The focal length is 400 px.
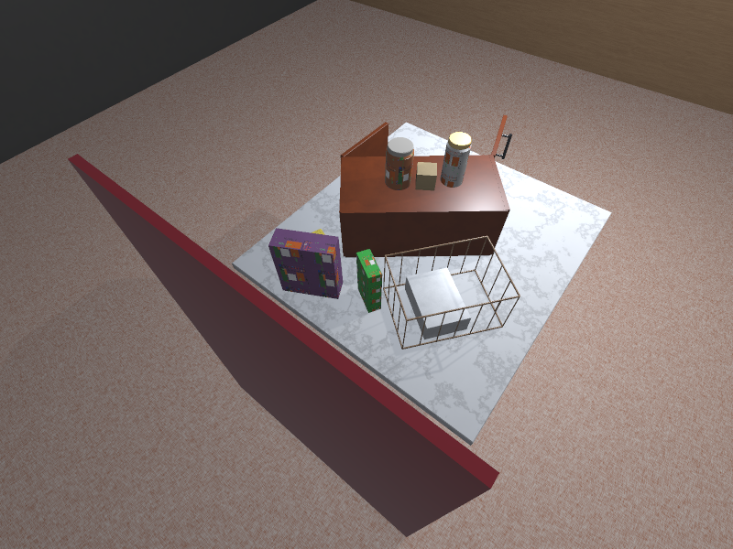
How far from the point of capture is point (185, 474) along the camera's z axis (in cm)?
156.0

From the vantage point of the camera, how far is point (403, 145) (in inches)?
42.20

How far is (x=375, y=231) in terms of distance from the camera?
3.851 feet

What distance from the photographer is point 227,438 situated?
5.368 feet

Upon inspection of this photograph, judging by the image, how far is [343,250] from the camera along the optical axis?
1.251 meters

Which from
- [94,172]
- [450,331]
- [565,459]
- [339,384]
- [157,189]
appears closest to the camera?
[339,384]

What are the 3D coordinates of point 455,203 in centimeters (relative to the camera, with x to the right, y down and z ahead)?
(25.4, -20.2, 112.9)

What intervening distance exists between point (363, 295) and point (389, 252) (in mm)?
188

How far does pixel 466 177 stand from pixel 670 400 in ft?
4.618

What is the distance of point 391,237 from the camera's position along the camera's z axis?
3.931 ft

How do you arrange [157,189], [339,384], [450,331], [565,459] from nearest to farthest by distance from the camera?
1. [339,384]
2. [450,331]
3. [565,459]
4. [157,189]

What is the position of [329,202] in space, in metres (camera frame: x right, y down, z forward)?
(-0.133, -0.258, 1.422)

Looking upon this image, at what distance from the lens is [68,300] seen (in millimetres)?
2035

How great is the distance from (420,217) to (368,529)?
45.23 inches

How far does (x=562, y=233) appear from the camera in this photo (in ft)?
4.353

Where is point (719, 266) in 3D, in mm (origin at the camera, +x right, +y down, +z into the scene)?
(1889, -42, 2123)

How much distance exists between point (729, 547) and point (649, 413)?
0.478 meters

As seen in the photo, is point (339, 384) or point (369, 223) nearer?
point (339, 384)

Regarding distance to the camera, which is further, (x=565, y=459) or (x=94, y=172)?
(x=565, y=459)

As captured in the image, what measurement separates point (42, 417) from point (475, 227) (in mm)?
1930

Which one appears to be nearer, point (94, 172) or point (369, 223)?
point (94, 172)

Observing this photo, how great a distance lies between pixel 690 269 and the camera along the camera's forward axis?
83.25 inches

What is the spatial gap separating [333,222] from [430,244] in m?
0.348
